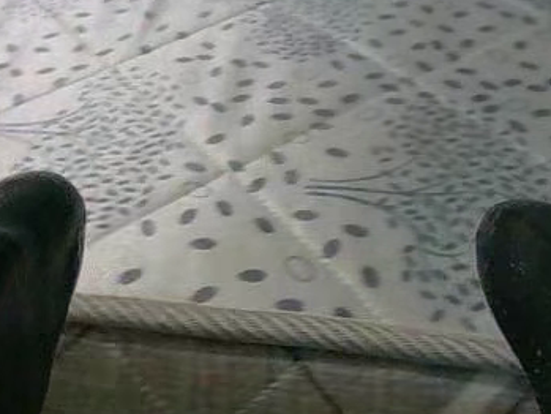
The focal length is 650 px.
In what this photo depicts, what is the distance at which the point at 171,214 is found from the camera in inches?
9.70

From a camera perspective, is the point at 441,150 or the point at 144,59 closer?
the point at 441,150

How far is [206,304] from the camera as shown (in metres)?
0.218

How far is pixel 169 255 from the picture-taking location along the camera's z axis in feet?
0.761

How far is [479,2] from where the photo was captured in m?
0.353

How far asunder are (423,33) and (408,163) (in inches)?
3.98

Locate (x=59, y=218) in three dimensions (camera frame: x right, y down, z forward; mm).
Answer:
(-31, 2, 90)

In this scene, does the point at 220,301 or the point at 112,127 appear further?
the point at 112,127

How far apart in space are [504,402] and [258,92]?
16.8 centimetres

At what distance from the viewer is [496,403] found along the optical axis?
0.201 metres

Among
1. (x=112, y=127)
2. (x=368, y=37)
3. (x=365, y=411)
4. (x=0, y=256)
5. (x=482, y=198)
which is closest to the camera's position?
(x=0, y=256)

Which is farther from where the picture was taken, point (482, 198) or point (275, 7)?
point (275, 7)

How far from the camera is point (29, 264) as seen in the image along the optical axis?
3.03 inches

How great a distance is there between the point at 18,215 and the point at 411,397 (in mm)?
155

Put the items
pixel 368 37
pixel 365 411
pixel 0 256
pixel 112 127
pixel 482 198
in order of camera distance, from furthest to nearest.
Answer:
pixel 368 37, pixel 112 127, pixel 482 198, pixel 365 411, pixel 0 256

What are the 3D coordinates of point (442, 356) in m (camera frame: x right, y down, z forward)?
(0.051, 0.046, 0.204)

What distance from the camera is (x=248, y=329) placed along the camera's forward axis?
8.27 inches

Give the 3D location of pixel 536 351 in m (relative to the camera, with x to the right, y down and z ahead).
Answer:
(0.035, 0.019, 0.088)

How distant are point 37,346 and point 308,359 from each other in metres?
0.135

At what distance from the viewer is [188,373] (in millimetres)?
212

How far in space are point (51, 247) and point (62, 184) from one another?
0.015 meters

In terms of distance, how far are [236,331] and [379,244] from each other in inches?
2.41

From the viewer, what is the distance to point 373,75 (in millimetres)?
305
